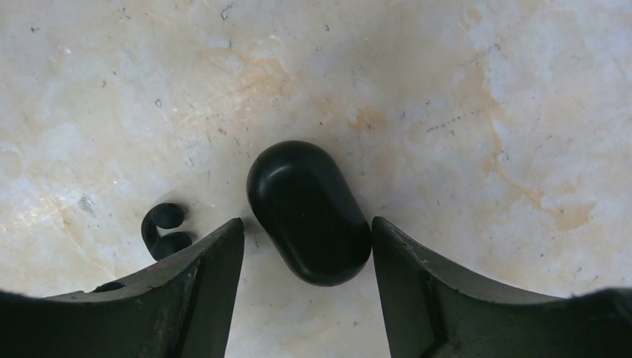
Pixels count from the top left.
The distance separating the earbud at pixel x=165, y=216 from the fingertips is 2.5 in.
